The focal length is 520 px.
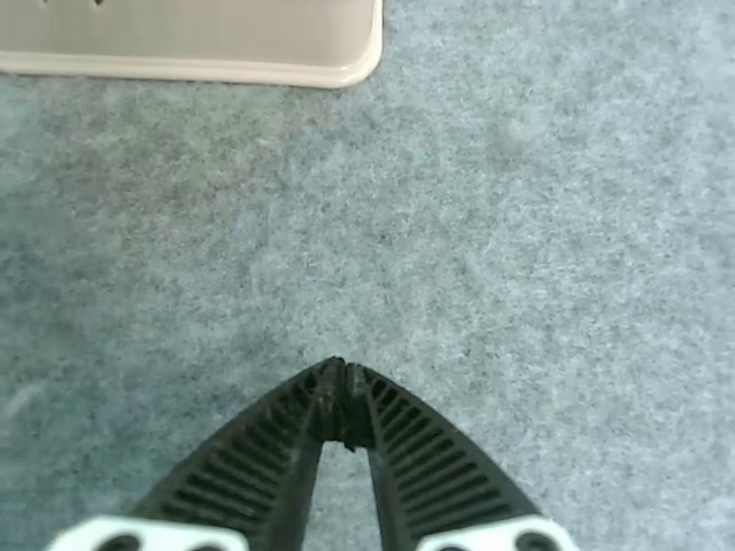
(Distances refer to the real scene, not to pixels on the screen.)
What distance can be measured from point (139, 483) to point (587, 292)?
0.14 m

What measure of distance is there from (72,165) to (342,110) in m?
0.09

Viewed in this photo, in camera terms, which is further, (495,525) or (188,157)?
(188,157)

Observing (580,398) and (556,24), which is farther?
(556,24)

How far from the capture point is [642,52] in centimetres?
19.8

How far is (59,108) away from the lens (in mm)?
174

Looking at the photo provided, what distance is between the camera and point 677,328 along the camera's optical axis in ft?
0.54

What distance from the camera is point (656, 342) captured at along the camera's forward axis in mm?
162

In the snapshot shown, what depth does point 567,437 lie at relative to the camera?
0.495 feet

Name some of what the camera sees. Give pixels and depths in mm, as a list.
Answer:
- basket (196,52): 172 mm

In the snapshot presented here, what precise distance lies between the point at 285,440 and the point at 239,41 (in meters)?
0.13

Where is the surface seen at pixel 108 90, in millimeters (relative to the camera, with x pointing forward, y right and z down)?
(178, -93, -64)

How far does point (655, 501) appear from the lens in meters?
0.15

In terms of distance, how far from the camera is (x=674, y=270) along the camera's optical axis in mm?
170

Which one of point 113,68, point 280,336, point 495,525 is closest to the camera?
point 495,525

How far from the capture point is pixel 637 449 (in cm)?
15.1

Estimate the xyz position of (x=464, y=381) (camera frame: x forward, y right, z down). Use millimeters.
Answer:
(154, 25, 31)

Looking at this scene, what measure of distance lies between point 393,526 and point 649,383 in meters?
0.11
